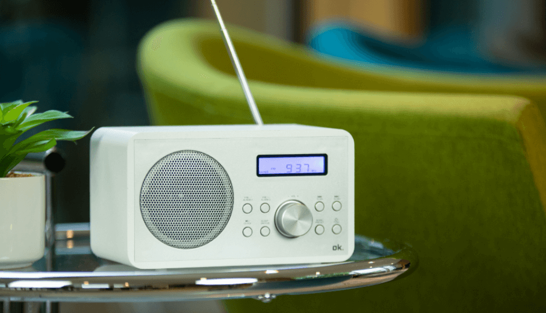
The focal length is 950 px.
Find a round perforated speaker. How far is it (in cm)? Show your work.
Pixel: (186, 199)
Opposite edges: (177, 247), (196, 151)
Size in the image = sqrt((196 - 177)^2 + (247 - 151)^2) = 98 px
Physical size ≈ 9.0 cm
Distance from the camera = focal length * physical size / size in the image = 950 * 9.0 / 98 = 87.2 cm
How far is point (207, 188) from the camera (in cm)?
86.8
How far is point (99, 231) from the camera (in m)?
0.898
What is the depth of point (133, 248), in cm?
85.0
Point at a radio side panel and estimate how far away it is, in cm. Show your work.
Pixel: (109, 193)
Opposite edges: (107, 127), (109, 258)
Size in the image = sqrt((109 - 107)^2 + (258 - 127)^2) = 131 px
Physical size ≈ 12.1 cm
Distance from the camera = focal length * physical size / size in the image = 950 * 12.1 / 131 = 87.7 cm
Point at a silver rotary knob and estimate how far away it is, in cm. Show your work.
Pixel: (293, 219)
Opposite edges: (275, 213), (312, 224)
Size in the image = sqrt((312 - 275)^2 + (224 - 213)^2) = 39 px
Physical size ≈ 3.6 cm
Distance from the camera = focal length * physical size / size in the image = 950 * 3.6 / 39 = 87.7 cm
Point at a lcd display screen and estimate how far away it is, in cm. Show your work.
Pixel: (292, 165)
Opposite edges: (257, 166), (327, 164)
Size in the image = sqrt((327 - 257)^2 + (166 - 164)^2) = 70 px
Physical size ≈ 6.5 cm
Distance from the camera = focal length * physical size / size in the image = 950 * 6.5 / 70 = 88.2 cm
